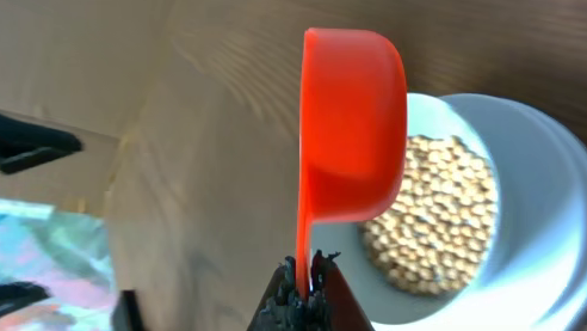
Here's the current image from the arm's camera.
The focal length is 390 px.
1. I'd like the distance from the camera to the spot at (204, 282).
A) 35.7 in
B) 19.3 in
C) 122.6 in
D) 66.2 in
B
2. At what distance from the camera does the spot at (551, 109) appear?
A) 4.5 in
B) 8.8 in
B
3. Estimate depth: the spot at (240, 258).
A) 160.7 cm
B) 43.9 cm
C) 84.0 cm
B
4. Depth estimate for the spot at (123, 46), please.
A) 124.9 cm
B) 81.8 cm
B
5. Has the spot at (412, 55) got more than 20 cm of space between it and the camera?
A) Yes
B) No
A
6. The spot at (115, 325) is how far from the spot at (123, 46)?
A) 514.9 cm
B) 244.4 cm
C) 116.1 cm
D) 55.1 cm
D
